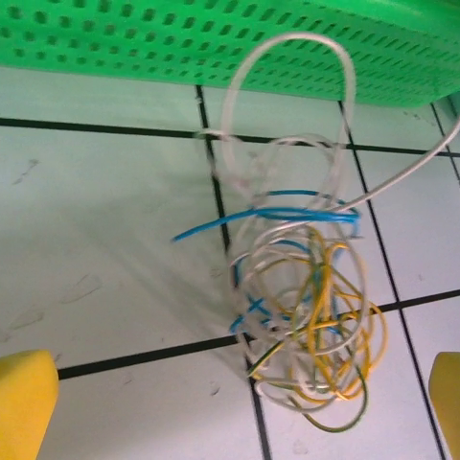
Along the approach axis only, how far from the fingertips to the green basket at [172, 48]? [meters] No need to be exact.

Something like 0.10 meters.

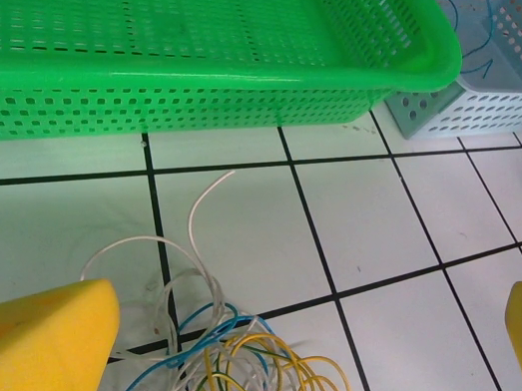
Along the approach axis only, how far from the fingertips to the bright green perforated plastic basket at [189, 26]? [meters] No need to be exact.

Something like 0.26 meters.

